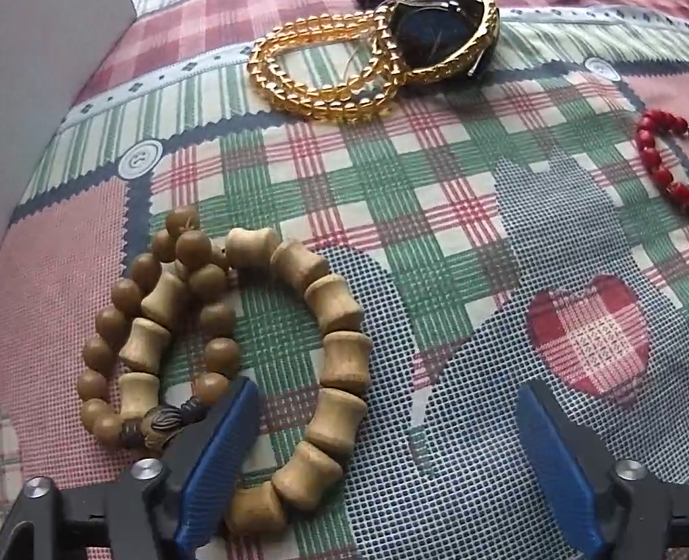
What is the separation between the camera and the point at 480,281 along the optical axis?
12.7 centimetres

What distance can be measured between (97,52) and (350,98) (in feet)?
0.582

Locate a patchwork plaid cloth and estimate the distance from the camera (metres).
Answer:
[424,208], 0.142 metres

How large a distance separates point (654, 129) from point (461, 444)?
0.171 metres

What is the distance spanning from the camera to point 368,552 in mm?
93

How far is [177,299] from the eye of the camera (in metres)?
0.123

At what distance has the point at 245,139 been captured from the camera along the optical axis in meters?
0.161

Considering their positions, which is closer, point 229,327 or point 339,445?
point 339,445

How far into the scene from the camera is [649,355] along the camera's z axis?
0.355 ft

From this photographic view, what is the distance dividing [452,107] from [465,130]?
0.015 metres

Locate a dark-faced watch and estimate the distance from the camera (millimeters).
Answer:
(437, 30), 153 millimeters

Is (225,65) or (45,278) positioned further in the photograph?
(225,65)

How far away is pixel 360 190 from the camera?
0.485 ft

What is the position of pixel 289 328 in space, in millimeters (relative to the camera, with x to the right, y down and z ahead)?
(-17, 15, 125)

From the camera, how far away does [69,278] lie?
13.9cm

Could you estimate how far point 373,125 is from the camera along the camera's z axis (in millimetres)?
162

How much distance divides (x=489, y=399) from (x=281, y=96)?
0.145 meters

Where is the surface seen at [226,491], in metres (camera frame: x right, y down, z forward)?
(-0.028, 0.048, 0.085)
